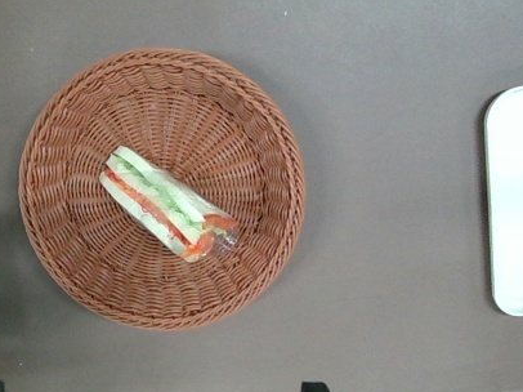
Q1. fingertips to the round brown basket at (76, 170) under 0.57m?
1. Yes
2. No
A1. 1

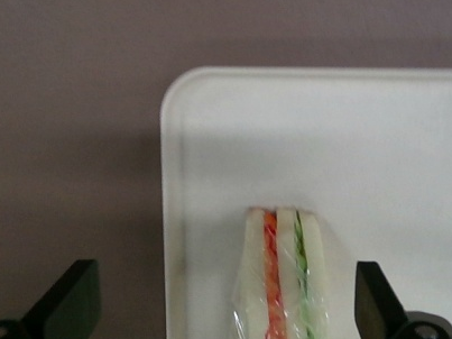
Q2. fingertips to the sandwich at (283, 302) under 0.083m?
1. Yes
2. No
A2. 2

